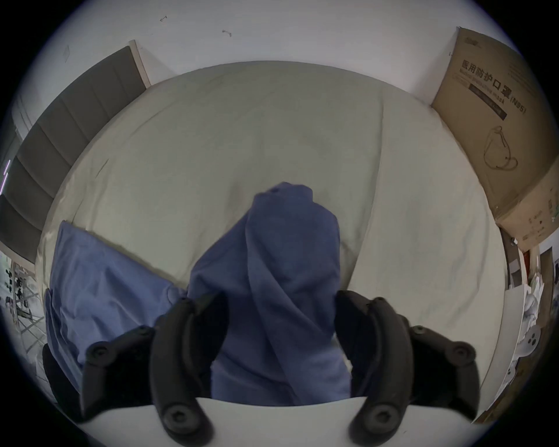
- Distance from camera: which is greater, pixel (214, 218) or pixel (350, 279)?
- Pixel (214, 218)
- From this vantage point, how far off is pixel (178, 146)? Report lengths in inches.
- Around 7.9 in
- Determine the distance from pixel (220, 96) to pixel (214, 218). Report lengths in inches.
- Around 12.0 in
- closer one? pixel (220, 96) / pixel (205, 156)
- Pixel (205, 156)
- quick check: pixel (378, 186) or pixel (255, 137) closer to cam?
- Pixel (378, 186)
